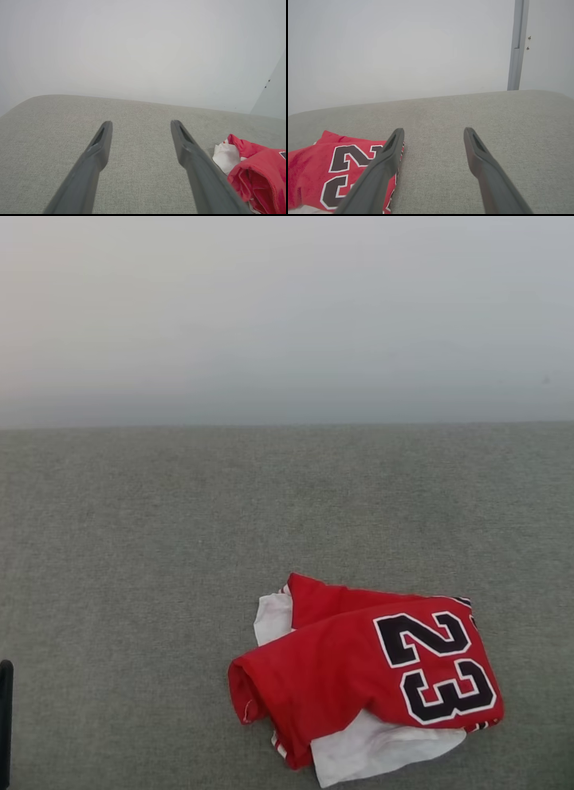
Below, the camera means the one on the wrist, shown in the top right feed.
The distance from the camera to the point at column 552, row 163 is 21.2 centimeters.
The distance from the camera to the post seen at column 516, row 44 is 55.6 centimeters.
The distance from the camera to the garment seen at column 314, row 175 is 20.0 centimeters.
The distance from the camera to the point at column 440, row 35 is 55.1 centimeters.
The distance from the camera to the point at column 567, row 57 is 56.8 centimeters.
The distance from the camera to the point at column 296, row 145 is 35.9 centimeters.
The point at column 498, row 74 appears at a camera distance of 60.3 centimeters.
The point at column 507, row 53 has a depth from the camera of 56.0 centimeters.
